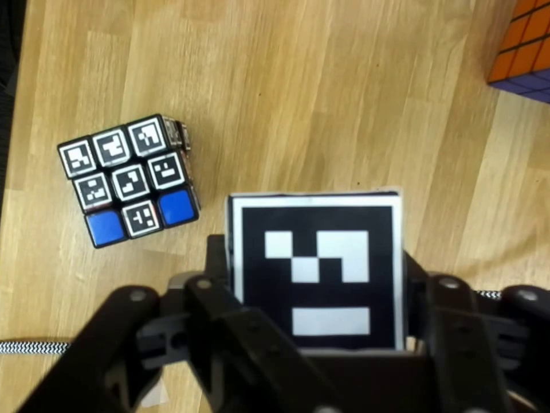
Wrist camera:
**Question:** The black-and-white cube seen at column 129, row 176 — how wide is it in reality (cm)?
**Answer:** about 1.6 centimetres

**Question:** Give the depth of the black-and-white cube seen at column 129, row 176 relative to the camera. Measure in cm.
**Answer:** about 20.6 centimetres

